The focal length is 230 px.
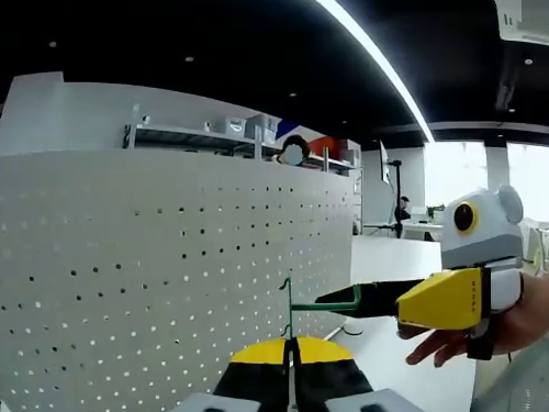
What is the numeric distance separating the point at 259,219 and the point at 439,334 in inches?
10.66

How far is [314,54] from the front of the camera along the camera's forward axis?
7.946ft

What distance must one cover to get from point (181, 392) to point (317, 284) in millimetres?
315

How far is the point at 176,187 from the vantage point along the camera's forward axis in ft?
0.782

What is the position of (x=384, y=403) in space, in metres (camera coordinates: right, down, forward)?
(0.031, 0.056, 0.042)

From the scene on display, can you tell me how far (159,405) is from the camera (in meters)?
0.192

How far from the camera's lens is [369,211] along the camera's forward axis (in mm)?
5014

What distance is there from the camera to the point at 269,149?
2.953m

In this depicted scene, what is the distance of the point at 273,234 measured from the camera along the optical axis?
344 millimetres

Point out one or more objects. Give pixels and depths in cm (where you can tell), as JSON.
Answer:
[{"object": "pegboard", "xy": [142, 279], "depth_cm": 20.7}, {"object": "hook", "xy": [315, 307]}]

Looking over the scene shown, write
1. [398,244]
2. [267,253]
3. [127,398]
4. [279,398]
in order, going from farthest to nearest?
[398,244]
[267,253]
[127,398]
[279,398]

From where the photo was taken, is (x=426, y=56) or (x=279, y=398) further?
(x=426, y=56)

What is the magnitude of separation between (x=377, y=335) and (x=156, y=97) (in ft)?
10.058

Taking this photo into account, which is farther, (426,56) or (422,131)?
(422,131)

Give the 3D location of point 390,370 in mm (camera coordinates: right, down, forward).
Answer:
(218, 308, 318)

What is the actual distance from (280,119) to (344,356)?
401.9 centimetres

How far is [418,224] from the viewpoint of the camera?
10.074 ft

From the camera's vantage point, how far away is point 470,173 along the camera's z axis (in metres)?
3.905
